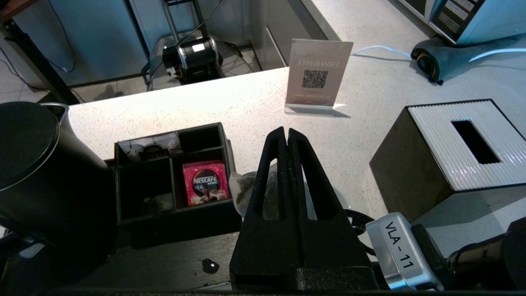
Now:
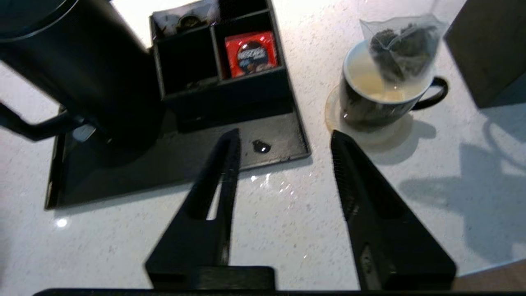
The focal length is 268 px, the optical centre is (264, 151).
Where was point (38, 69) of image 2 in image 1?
out of view
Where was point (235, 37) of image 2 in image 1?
[191, 164]
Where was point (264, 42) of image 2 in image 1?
[217, 171]
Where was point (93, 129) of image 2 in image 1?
[41, 246]
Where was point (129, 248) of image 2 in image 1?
out of view
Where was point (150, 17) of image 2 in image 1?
[115, 143]
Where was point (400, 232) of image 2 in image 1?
on the gripper
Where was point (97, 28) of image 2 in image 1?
[61, 170]
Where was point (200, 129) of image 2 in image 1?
[154, 245]
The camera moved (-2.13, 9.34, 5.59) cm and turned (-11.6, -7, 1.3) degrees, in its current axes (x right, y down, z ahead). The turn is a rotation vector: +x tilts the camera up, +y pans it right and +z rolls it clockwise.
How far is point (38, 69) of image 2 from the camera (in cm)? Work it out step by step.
In image 1: out of view, so can't triangulate
Depth: about 28.0 cm
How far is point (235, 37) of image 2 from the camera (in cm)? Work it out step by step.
In image 1: (191, 164)
Lens distortion: small
Corrected for the turn = (191, 164) rotated by (11.6, 7, -1.3) degrees = (224, 111)
Parallax in y = 111 - 37 = 74 px
Pixels from centre = 111 - 151 = -40 px
Depth = (focal length * move down - pixels from centre * move ahead) / parallax = (268 * 9.34 - (-40) * 5.59) / 74 = (2503.12 - (-223.6)) / 74 = 2726.72 / 74 = 36.8 cm
